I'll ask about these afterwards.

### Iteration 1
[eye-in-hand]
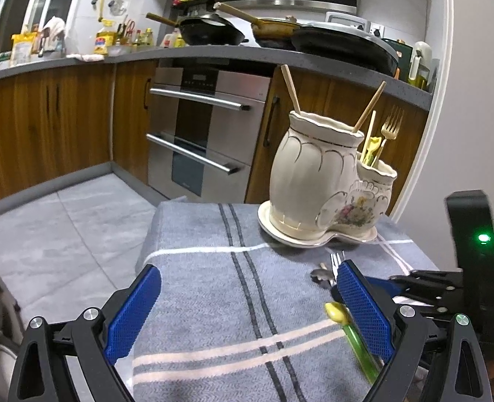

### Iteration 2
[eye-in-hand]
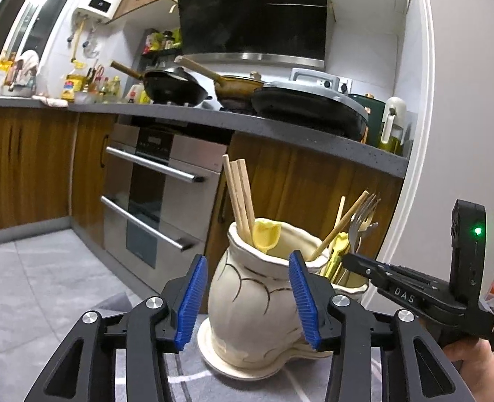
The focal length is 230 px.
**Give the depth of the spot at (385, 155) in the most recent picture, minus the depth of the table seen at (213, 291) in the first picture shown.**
0.206 m

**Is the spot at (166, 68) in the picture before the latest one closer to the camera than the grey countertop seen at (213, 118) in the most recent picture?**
nope

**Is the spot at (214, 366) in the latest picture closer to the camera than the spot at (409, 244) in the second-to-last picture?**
yep

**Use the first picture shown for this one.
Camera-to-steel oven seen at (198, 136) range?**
0.811 m

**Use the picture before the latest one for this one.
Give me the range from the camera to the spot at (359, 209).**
0.252 m

